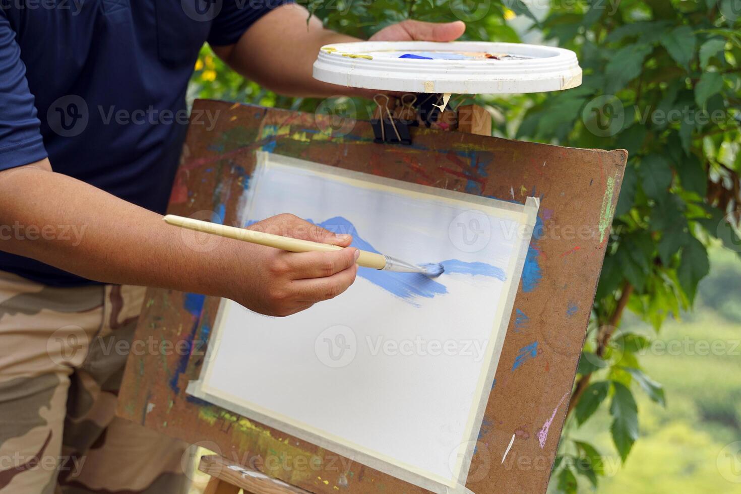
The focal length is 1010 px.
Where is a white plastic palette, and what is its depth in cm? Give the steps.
Location: (449, 66)
Edges: (315, 64), (580, 70)
Span in pixels = √((580 − 315)² + (70 − 64)²) = 265 px
Actual span ≈ 24.5 cm
Depth = focal length × actual span / span in pixels = 1010 × 24.5 / 265 = 93.4 cm
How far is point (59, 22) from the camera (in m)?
1.032
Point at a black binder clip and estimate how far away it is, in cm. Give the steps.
Location: (389, 124)
Edges: (373, 96), (399, 143)
Span in pixels = √((399 − 373)² + (143 − 96)²) = 54 px
Actual span ≈ 5.6 cm
Depth = focal length × actual span / span in pixels = 1010 × 5.6 / 54 = 104.7 cm
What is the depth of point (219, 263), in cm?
93.2
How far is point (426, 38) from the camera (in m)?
1.136
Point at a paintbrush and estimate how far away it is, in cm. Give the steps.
Location: (304, 246)
Edges: (166, 219), (441, 272)
Span in pixels = √((441 − 166)² + (272 − 219)²) = 280 px
Actual span ≈ 24.6 cm
Depth = focal length × actual span / span in pixels = 1010 × 24.6 / 280 = 88.7 cm
